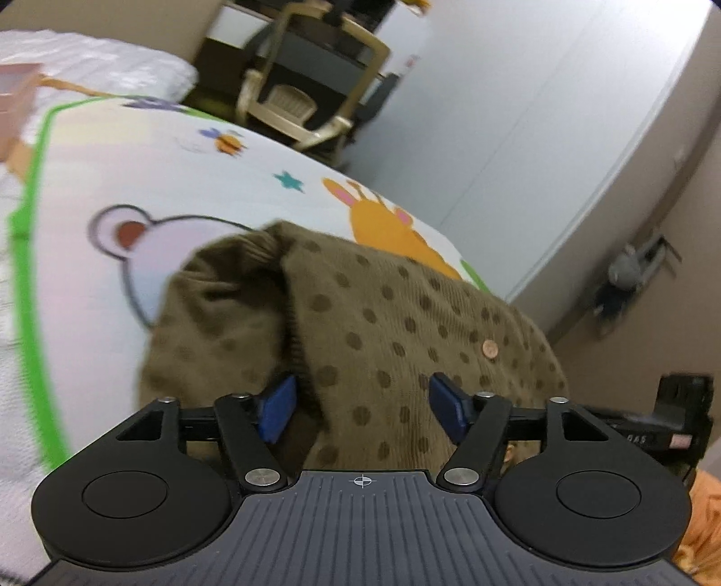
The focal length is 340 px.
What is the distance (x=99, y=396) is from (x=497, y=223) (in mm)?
1059

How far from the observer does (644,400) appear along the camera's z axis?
0.889 meters

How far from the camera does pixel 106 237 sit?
0.179m

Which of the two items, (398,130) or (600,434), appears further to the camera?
(398,130)

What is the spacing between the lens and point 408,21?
1.266 m

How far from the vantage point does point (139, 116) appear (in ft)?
1.030

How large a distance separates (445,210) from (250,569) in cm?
120.3

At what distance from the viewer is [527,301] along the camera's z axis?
3.187ft

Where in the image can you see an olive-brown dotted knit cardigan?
(383,316)

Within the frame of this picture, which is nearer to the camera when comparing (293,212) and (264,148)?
(293,212)

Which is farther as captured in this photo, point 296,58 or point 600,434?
point 296,58

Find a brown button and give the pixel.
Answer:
(489,348)

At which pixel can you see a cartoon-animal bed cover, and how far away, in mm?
[203, 180], 305 mm

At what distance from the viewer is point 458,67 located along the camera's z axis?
3.718 ft

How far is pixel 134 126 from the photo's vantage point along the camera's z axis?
295 millimetres

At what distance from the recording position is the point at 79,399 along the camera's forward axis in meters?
0.100

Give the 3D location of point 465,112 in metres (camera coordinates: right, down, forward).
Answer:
(0.389, -0.706, 1.100)

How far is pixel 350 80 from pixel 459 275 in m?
1.046

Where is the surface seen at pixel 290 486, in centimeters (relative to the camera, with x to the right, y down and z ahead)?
(-1.4, 3.8, 6.0)

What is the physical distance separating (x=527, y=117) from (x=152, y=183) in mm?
1091
